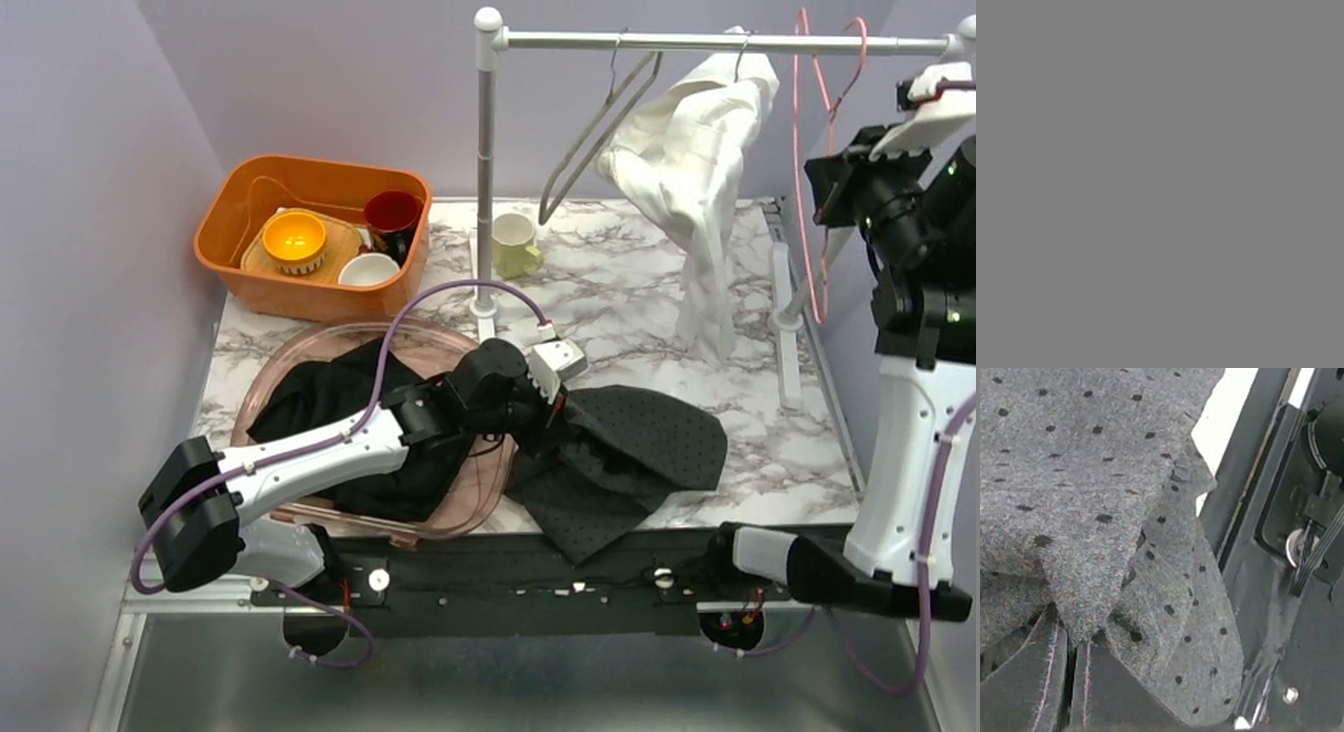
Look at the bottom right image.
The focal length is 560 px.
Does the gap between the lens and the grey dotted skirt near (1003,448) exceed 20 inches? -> nope
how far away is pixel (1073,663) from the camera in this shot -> 10.5 centimetres
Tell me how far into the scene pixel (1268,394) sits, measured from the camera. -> 41.5 centimetres
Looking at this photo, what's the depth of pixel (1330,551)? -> 39.9 centimetres
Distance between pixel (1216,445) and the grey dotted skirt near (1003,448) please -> 20.5 centimetres
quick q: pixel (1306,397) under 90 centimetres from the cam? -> yep
